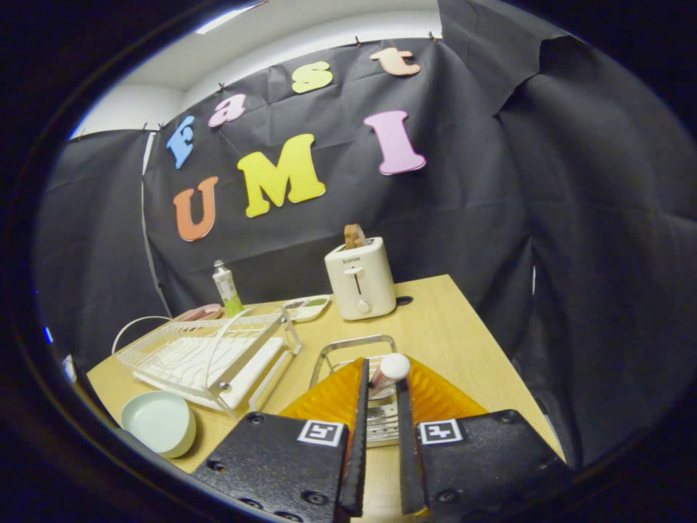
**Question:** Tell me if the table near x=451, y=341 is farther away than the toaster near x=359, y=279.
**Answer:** no

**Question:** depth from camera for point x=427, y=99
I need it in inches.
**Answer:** 25.8in

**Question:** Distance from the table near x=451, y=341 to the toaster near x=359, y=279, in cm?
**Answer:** 22.4cm

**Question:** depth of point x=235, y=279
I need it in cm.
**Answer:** 91.7cm

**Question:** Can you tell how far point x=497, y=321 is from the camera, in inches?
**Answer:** 29.1in

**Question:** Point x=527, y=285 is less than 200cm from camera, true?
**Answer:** yes

